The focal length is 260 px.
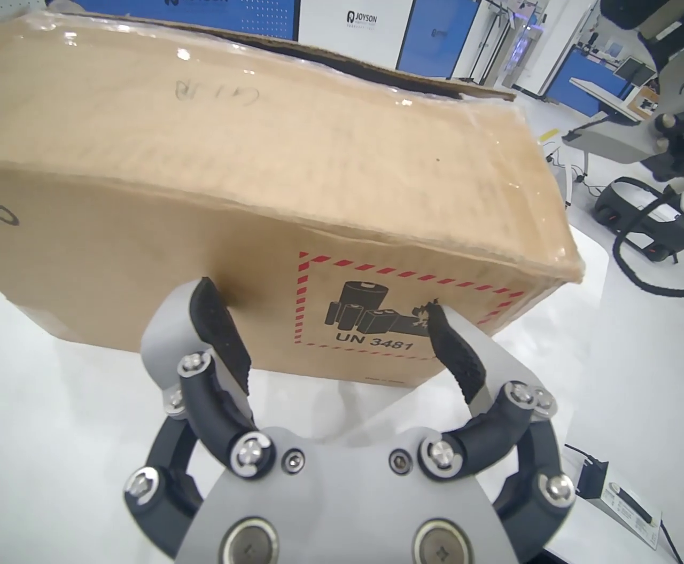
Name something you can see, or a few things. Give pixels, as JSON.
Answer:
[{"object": "box", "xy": [161, 256]}]

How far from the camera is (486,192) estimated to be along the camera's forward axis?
109 mm

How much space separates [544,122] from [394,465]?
4992 mm

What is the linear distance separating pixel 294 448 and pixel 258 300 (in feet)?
0.241

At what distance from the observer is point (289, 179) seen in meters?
0.090

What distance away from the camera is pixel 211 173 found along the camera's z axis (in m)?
0.083

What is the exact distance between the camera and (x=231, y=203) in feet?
0.261

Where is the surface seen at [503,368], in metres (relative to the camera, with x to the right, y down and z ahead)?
(0.050, 0.028, 0.081)

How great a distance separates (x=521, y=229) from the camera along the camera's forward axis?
101 mm

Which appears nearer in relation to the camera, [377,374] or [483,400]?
[483,400]

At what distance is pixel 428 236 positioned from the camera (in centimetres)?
9.0

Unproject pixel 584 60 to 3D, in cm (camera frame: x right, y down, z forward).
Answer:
(423.0, -399.2, 396.6)

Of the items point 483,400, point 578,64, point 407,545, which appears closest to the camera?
point 407,545

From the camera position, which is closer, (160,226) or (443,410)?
(160,226)

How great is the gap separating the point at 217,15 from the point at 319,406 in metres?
2.349

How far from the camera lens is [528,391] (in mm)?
74

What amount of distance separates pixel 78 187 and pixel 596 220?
2.893m

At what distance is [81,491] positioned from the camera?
0.140m
